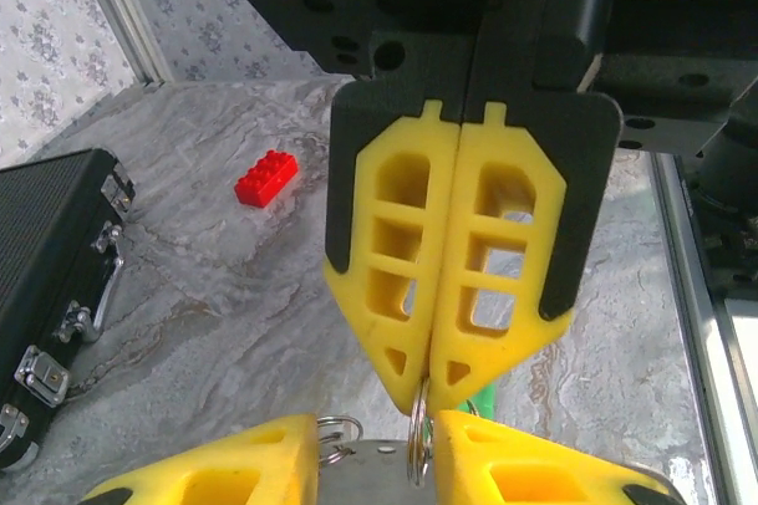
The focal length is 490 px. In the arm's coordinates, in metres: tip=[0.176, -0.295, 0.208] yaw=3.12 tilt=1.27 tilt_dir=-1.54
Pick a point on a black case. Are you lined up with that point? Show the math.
Black case: at (42, 261)
Where the gripper would land, going straight down: below the picture
Gap right in the picture ≈ -0.267 m
Gap up in the picture ≈ 0.213 m
Picture right, in the arm's axes = (cos(yaw), sin(yaw)) = (cos(3.12), sin(3.12)) = (-1.000, 0.022)
Picture up, in the arm's axes = (-sin(yaw), cos(yaw)) = (-0.022, -1.000)
Move = gap right * picture right + gap up * picture up = -0.267 * (-1.000, 0.022) + 0.213 * (-0.022, -1.000) = (0.262, -0.219) m
Goal = tip + move = (0.176, -0.295) + (0.262, -0.219) = (0.438, -0.514) m
Distance to move = sqrt(0.262^2 + (-0.219)^2) = 0.341 m
Lined up (within 0.02 m)? 0.341 >= 0.02, so no
